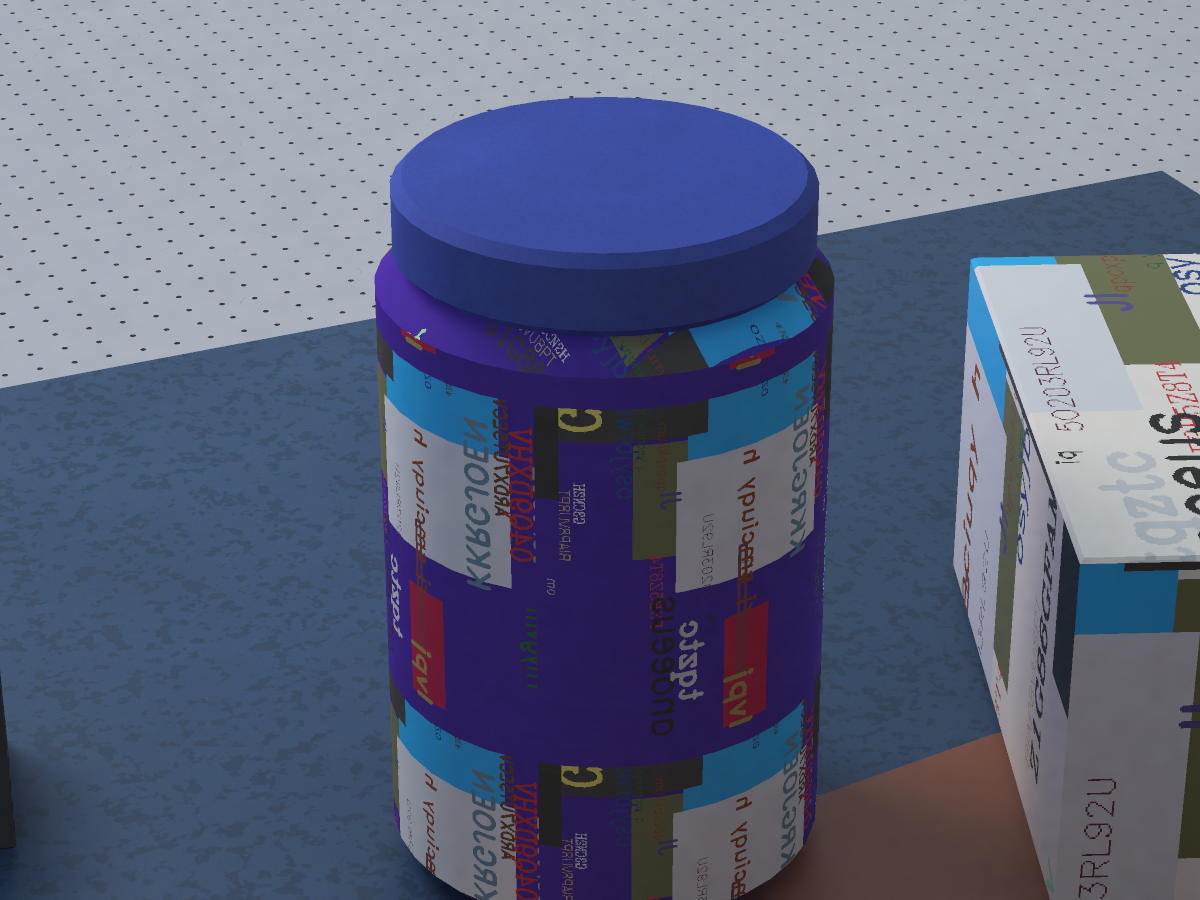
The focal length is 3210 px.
Input: Find how much deeper the surface at <799, 101> is than the jar at <604, 499> in this image.
Output: 2.63 m
Input: Compare the depth of the surface at <79, 181> and the surface at <778, 223>. Which is farther?
Output: the surface at <79, 181>
Input: Report the depth value at the surface at <823, 209>.
Output: 2.92 m
